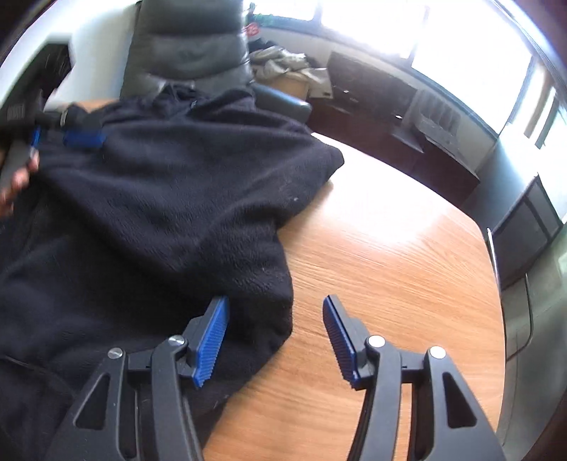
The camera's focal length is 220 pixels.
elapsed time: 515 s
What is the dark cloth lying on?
It is lying on a light brown wooden tabletop.
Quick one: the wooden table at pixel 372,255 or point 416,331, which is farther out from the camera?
the wooden table at pixel 372,255
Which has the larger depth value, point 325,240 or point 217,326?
point 325,240
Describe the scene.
A dark garment is spread over a wooden table, with black and blue gripper fingers in the foreground and another gripper at the left, where some human fingers are visible. Behind the table are a grey padded chair, dark furniture and bright windows.
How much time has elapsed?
515 seconds.
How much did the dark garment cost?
The photo can't tell me that.
